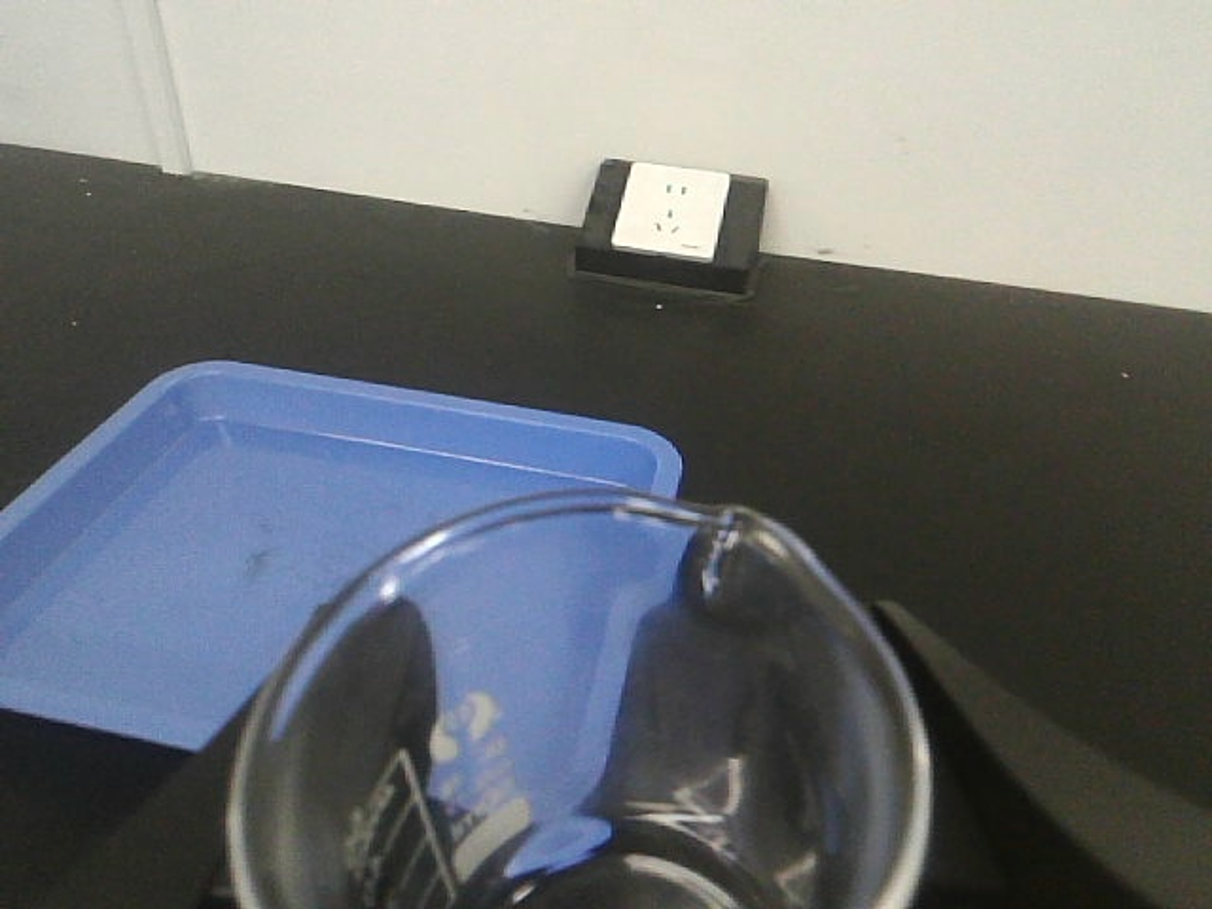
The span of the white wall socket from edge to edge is 0.084 m.
